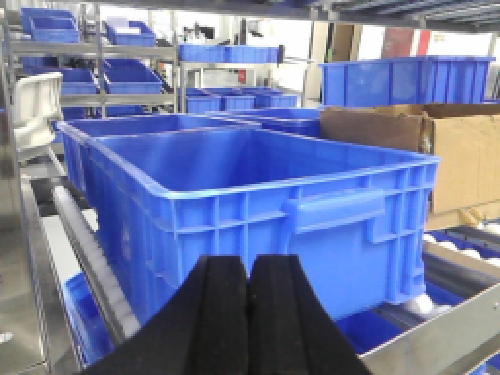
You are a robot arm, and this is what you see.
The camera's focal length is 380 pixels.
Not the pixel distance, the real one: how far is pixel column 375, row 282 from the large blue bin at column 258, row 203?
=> 7.7 inches
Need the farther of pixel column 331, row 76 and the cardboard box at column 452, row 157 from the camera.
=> Pixel column 331, row 76
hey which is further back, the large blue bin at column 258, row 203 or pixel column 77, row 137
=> Pixel column 77, row 137
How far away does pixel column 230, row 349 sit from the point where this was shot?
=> 3.0 inches
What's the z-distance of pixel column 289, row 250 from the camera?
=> 13.2 inches
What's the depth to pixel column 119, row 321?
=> 16.4 inches
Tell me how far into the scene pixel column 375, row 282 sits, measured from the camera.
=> 16.3 inches
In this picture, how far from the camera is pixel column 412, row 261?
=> 16.8 inches
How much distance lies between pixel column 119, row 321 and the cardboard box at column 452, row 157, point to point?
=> 20.6 inches
